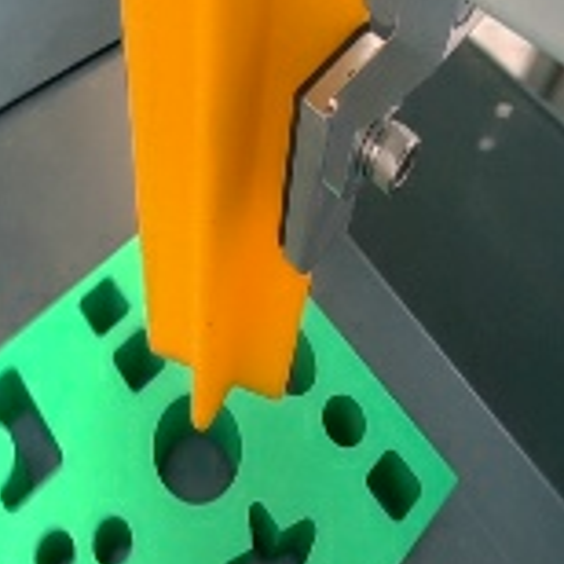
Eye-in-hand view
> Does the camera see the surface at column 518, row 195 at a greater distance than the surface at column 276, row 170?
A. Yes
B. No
A
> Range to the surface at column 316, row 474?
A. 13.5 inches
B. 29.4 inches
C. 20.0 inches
A
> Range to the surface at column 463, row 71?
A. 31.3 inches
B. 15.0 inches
B
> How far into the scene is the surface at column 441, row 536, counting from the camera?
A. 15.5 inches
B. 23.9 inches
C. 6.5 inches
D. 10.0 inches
A
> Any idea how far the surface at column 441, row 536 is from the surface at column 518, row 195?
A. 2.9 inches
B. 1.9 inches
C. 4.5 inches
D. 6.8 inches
D
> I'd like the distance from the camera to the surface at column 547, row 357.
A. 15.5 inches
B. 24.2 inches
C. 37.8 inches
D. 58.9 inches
A
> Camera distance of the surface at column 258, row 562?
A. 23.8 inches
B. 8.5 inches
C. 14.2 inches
C
